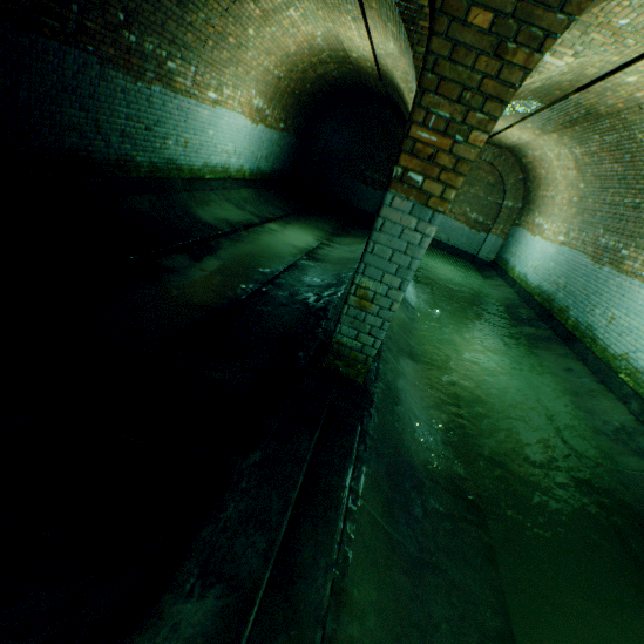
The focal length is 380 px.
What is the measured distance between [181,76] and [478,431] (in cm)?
800

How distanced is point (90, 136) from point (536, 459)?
307 inches

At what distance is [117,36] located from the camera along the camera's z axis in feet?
18.7

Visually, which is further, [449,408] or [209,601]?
[449,408]

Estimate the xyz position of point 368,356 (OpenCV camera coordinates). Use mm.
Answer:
(416, 301, 3250)

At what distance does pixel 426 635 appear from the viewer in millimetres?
2096

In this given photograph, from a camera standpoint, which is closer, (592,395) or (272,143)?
(592,395)

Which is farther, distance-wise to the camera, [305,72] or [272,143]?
[272,143]

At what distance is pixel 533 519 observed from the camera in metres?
3.54

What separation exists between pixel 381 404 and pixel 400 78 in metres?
9.67

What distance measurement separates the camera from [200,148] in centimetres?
891

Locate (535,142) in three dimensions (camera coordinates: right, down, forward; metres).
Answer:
(6.73, -5.62, 11.70)

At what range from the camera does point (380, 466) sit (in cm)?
295

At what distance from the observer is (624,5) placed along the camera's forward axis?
13.5 ft

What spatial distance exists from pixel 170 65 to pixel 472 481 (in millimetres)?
8089

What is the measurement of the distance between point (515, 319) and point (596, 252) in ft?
7.89

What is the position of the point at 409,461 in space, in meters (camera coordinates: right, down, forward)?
(0.81, 1.28, 3.36)

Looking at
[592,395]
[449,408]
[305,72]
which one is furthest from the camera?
[305,72]

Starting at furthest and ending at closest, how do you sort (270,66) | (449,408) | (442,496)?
(270,66) > (449,408) > (442,496)

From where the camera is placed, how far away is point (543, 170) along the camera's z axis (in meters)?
12.6

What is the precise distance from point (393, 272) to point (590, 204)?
969cm

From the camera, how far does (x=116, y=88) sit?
6.06m

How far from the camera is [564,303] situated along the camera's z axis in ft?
30.6
